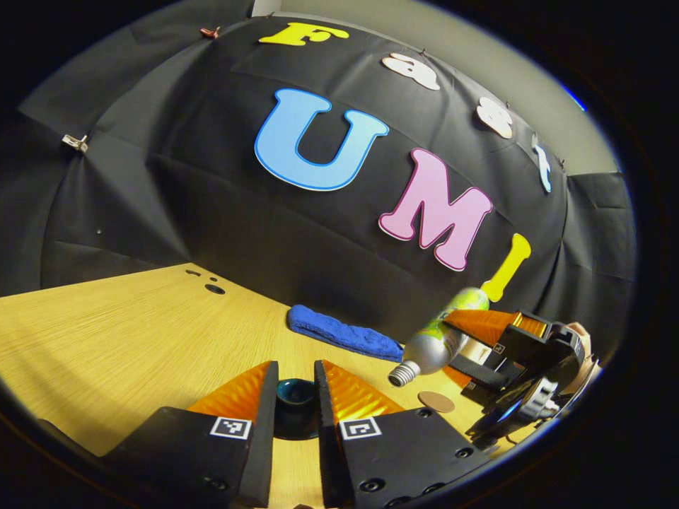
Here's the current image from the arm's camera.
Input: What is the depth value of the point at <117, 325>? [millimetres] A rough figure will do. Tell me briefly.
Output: Roughly 167 mm from the viewpoint.
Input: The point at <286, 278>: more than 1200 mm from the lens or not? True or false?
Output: False
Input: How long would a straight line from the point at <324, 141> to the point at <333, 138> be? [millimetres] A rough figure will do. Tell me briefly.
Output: Somewhere around 29 mm.
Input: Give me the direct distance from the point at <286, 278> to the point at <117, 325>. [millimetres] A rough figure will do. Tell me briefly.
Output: About 504 mm, straight-line.
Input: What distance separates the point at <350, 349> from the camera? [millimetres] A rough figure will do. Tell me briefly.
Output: It's about 504 mm away.
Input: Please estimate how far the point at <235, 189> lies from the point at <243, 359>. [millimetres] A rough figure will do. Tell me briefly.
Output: roughly 506 mm
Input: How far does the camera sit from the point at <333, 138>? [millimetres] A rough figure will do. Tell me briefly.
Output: I'd say 583 mm.
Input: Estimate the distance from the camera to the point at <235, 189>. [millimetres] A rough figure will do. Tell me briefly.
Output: Estimated at 569 mm.
